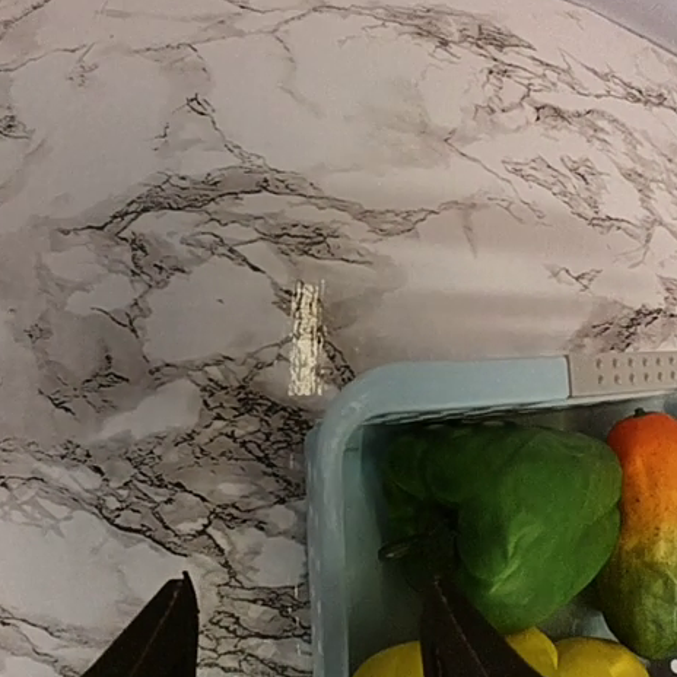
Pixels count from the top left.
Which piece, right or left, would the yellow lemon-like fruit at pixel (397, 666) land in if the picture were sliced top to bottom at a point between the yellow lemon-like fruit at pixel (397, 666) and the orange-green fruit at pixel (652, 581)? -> left
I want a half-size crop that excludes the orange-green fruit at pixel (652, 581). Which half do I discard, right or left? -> right
